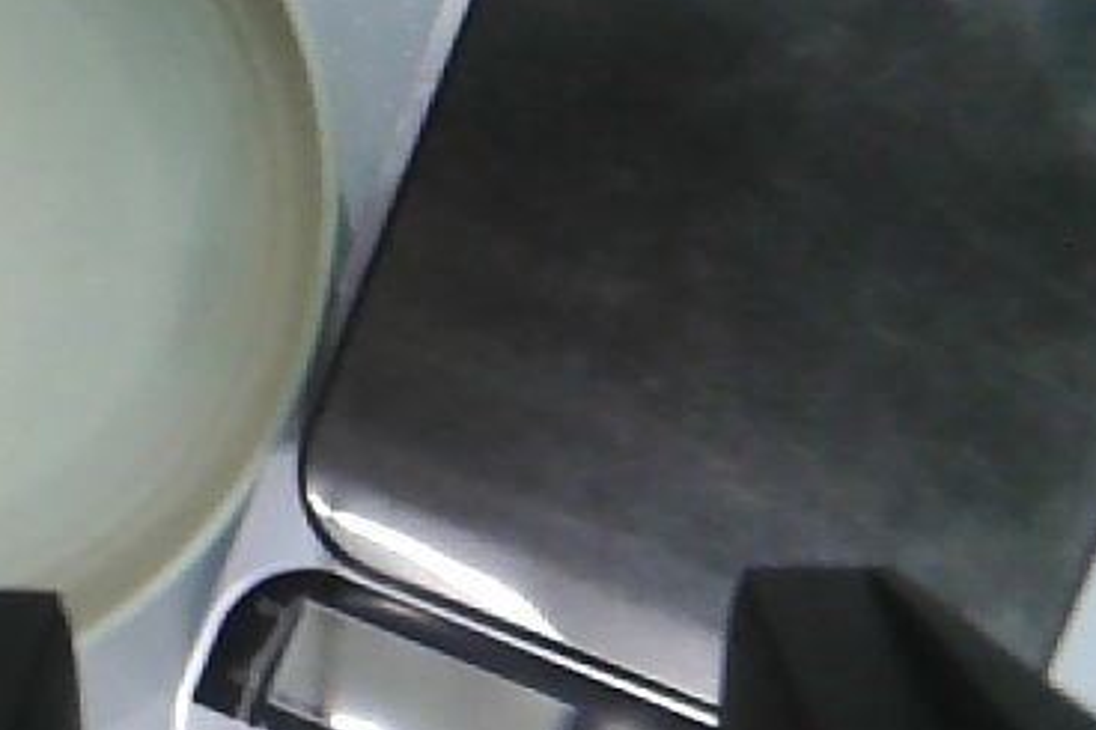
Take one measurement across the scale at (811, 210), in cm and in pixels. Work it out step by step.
True size ≈ 13.6 cm
Opposite edges: (348, 279), (1087, 565)
Size in pixels = √((1087 - 348)² + (565 - 279)²) = 792 px
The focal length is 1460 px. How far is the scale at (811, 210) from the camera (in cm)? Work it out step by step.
Depth = focal length · true size / size in pixels = 1460 · 13.6 / 792 = 25.1 cm
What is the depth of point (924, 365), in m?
0.254
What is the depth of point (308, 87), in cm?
27.0
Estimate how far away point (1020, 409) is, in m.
0.253
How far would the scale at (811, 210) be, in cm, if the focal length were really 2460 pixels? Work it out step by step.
Depth = focal length · true size / size in pixels = 2460 · 13.6 / 792 = 42.2 cm
